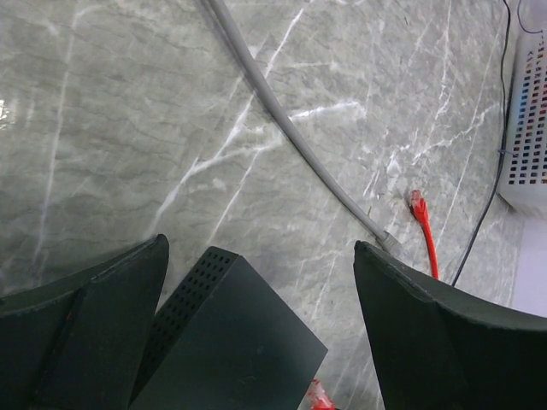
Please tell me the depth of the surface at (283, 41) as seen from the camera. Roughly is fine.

~0.19 m

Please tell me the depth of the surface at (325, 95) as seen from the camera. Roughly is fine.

~0.22 m

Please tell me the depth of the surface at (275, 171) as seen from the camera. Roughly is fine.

~0.20 m

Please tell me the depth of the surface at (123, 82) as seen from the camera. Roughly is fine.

~0.14 m

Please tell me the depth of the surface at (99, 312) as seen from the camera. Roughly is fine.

~0.09 m

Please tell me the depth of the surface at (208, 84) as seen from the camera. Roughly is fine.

~0.16 m

